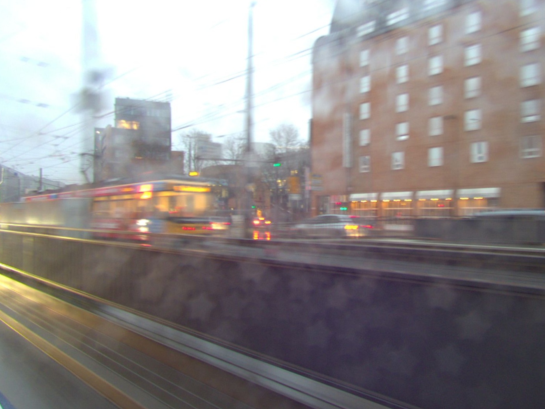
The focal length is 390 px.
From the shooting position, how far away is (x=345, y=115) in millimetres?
3120

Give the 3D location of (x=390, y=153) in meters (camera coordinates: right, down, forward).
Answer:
(11.82, -5.02, 38.08)

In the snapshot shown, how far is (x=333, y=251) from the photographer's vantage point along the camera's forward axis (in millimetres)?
14058

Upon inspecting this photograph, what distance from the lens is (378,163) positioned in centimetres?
3903

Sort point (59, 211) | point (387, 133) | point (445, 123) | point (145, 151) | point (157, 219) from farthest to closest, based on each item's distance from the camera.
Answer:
point (145, 151), point (387, 133), point (445, 123), point (59, 211), point (157, 219)

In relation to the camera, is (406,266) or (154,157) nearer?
(406,266)

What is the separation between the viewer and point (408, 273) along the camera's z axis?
9.57 metres

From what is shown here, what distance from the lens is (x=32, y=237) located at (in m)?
6.91

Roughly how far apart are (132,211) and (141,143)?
55659 mm

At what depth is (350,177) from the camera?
41.6 meters

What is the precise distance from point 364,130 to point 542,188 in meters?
17.6

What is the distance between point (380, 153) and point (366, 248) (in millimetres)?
27706

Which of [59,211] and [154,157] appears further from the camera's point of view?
[154,157]

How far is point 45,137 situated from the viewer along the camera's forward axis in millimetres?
21781

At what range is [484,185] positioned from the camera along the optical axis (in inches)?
1232

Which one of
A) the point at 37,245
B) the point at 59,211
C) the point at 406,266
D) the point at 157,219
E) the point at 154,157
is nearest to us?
the point at 37,245

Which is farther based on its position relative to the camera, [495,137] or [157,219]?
[495,137]

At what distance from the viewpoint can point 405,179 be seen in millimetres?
36738

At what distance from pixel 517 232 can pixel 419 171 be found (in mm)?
24008

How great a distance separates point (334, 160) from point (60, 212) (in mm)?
26973

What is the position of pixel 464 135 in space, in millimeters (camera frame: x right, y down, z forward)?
(16739, -5800, 32606)

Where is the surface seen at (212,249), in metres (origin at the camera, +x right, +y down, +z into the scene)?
(-2.17, 1.61, 14.58)

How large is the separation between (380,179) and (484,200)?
1015cm
